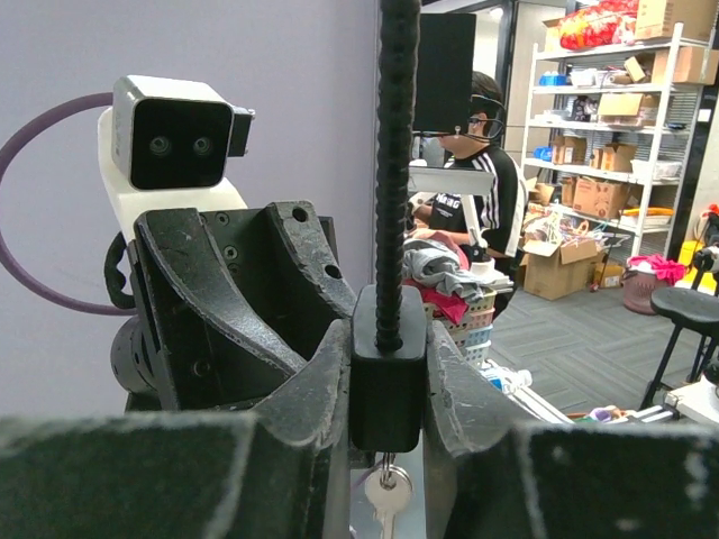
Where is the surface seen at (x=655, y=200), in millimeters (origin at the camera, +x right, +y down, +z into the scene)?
(2499, -583, 3855)

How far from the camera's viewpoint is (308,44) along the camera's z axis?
68.6 cm

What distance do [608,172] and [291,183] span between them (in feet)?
13.19

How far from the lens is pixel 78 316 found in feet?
2.28

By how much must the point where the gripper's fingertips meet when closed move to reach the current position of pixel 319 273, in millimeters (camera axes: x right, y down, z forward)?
(-27, -16, 57)

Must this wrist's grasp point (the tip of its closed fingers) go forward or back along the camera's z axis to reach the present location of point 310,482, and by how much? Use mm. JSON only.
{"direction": "back", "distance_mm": 100}

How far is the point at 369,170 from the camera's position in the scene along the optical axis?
0.78 m

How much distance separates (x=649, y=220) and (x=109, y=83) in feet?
13.69

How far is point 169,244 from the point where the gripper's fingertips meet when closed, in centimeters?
9.0

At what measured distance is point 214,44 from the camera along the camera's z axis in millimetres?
645

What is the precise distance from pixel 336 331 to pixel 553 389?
2.55 metres

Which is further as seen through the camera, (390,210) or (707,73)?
(707,73)

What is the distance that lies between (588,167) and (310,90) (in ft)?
13.49

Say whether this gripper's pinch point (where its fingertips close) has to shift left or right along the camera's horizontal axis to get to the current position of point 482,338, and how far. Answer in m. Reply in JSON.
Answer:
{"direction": "right", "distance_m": 0.230}

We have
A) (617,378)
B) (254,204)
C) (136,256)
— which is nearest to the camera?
(136,256)

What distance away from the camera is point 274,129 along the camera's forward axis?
0.71 metres

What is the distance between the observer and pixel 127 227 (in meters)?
0.20

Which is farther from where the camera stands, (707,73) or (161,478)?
(707,73)

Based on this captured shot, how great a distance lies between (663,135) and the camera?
145.14 inches

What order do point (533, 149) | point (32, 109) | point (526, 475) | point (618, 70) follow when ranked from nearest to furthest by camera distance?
point (526, 475)
point (32, 109)
point (618, 70)
point (533, 149)

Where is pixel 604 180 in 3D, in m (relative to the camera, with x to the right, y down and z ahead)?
(2.195, -0.798, 4.128)

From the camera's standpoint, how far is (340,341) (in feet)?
0.39

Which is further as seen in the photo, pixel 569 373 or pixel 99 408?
pixel 569 373

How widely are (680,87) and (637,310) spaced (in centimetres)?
179.1

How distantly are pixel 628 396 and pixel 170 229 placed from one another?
2640 mm

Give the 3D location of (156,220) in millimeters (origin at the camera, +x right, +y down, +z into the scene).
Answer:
(-74, -18, 185)

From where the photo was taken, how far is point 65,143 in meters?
0.63
